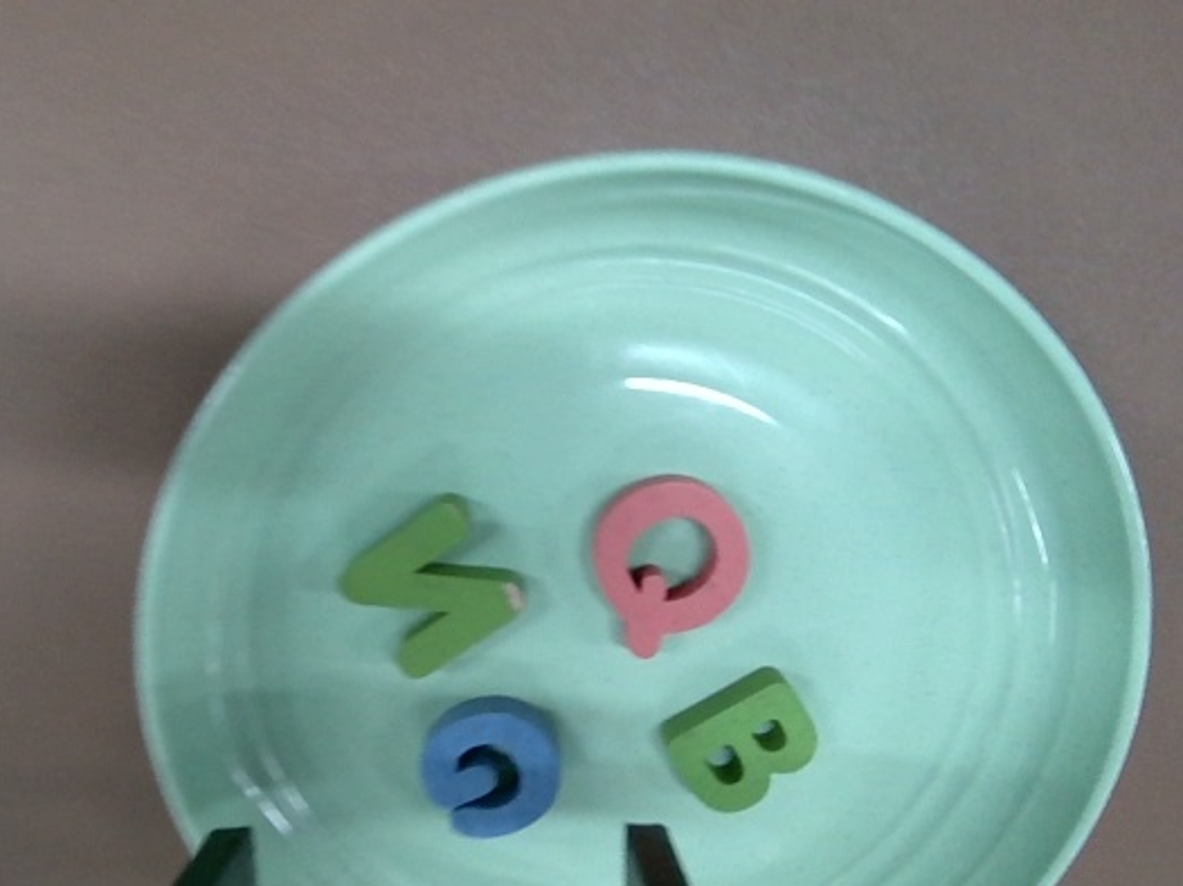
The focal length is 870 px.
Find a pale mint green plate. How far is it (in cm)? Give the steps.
Position in the image: (941, 408)
Endpoints: (147, 736), (1127, 465)
Span in the image = √((1127 - 147)² + (736 - 465)²) = 1017 px
Real span ≈ 19.4 cm
Depth = focal length × real span / span in the image = 870 × 19.4 / 1017 = 16.6 cm
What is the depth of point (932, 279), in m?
0.155
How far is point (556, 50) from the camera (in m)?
0.166
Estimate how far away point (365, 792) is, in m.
0.199
